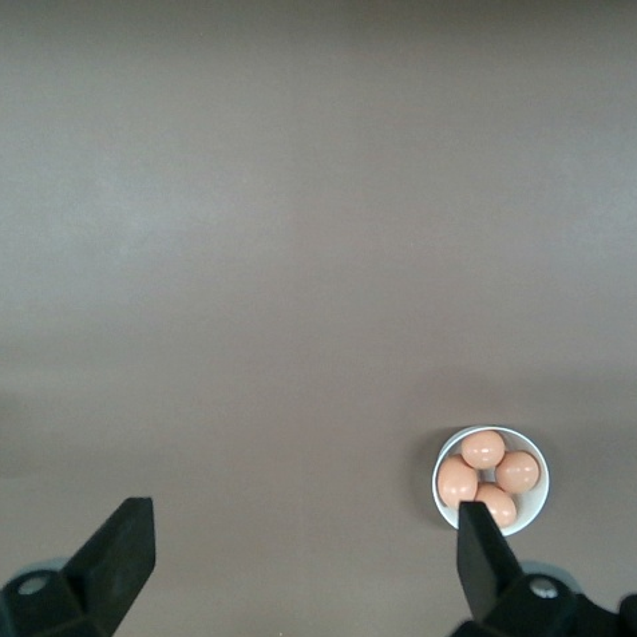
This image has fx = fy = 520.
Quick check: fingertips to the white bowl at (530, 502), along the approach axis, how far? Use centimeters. 34.2 cm forward.
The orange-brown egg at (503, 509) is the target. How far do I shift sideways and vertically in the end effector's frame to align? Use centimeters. Move 17.1 cm right and 16.2 cm down.
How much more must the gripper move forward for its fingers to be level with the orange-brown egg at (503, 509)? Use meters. Looks like 0.326 m.
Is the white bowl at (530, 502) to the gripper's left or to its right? From what I can see, right.
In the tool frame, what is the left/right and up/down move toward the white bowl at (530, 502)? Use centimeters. Move 20.3 cm right and 16.4 cm down.
